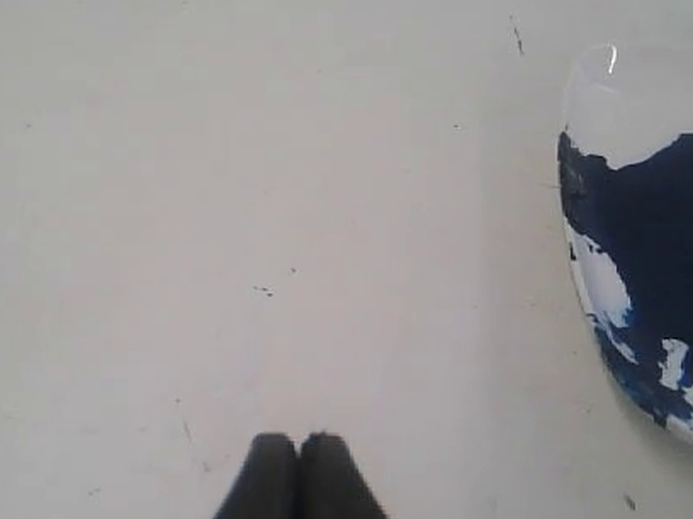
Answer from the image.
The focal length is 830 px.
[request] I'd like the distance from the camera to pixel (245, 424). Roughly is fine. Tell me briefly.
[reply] Estimated at 11 inches.
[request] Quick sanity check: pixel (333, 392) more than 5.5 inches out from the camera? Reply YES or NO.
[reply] YES.
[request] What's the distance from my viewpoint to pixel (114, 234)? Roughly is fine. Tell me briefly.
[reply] 14 inches from the camera.
